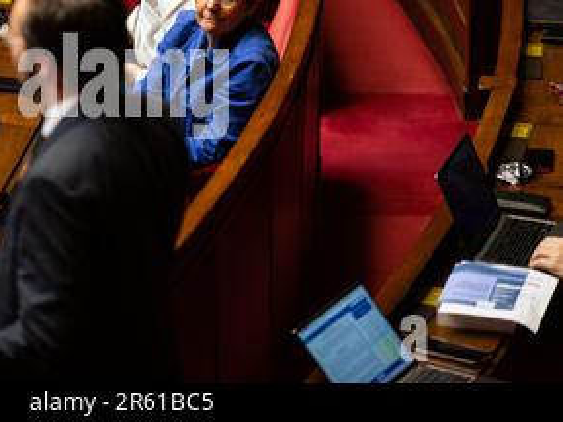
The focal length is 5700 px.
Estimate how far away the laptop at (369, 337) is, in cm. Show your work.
Endpoints: (352, 288), (470, 382)
Actual size: about 31.3 cm
Apparent size = sqrt((470 - 352)^2 + (382 - 288)^2) = 151 px
Depth = focal length * actual size / apparent size = 5700 * 31.3 / 151 = 1181.5 cm
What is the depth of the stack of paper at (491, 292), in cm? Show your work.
Endpoints: (441, 290), (550, 305)
Actual size: about 23.2 cm
Apparent size = sqrt((550 - 441)^2 + (305 - 290)^2) = 110 px
Depth = focal length * actual size / apparent size = 5700 * 23.2 / 110 = 1202.2 cm
